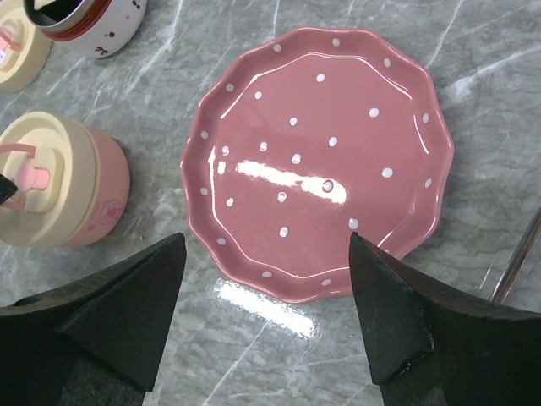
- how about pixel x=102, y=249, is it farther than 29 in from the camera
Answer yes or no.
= No.
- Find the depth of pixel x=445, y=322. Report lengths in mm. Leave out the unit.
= 61
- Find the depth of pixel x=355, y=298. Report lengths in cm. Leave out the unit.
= 13.5
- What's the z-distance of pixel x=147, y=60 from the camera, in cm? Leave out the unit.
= 33.3
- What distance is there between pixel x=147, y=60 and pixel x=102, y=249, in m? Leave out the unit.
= 0.193
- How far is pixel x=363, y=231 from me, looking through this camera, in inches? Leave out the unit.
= 8.8
